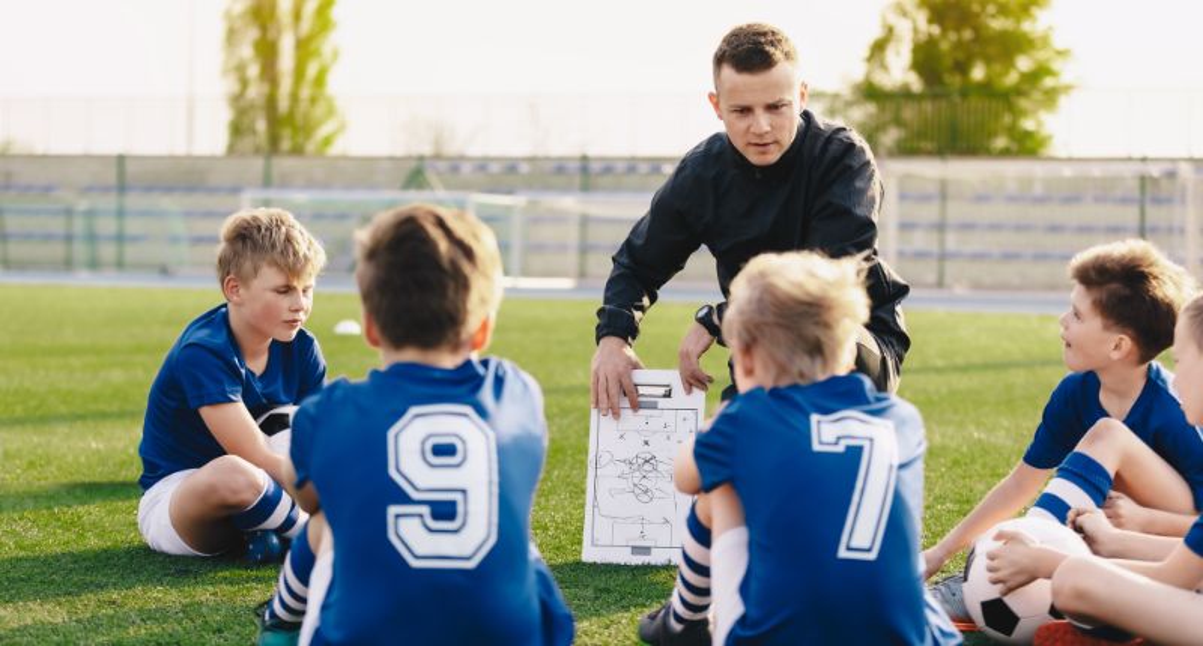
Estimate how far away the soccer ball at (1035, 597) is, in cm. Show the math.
Endpoints: (1053, 519), (988, 637)
Real size ≈ 28.7 cm
Size in pixels = √((1053 - 988)² + (637 - 519)²) = 135 px
Focal length ≈ 1370 px
Distance = focal length · real size / size in pixels = 1370 · 28.7 / 135 = 291.3 cm
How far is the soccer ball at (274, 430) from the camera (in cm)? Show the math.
Endpoints: (283, 405), (283, 456)
Real size ≈ 14.1 cm
Size in pixels = 456 - 405 = 51 px
Distance = focal length · real size / size in pixels = 1370 · 14.1 / 51 = 378.8 cm
